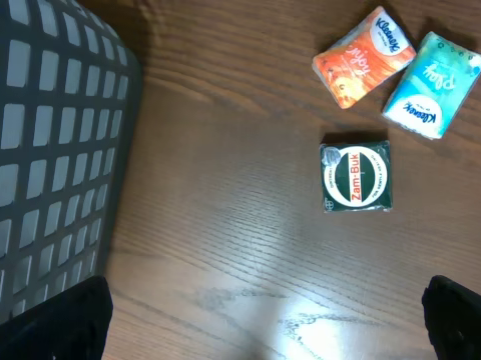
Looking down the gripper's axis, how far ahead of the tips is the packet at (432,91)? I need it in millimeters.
About 202mm, forward only.
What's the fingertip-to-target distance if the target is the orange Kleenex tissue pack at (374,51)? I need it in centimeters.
About 24.3cm from the orange Kleenex tissue pack at (374,51).
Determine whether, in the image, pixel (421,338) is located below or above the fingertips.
In the image, pixel (421,338) is below the fingertips.
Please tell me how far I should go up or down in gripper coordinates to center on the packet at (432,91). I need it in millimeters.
For the arm to point straight at the packet at (432,91), its up/down shift in the tool frame is 20mm up.
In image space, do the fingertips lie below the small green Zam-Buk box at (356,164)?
Yes.
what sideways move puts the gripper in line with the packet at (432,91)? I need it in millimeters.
Just about 139mm right.
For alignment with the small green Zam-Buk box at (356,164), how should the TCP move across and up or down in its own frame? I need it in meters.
The sideways and vertical offset from the gripper's axis to the small green Zam-Buk box at (356,164) is 0.083m right and 0.044m down.
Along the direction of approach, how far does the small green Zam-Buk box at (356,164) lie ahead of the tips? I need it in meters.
Around 0.198m forward.
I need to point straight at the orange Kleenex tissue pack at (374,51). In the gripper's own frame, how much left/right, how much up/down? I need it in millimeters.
In the gripper's own frame, pointing the fingers straight at the orange Kleenex tissue pack at (374,51) calls for a shift of 92mm right and 50mm up.
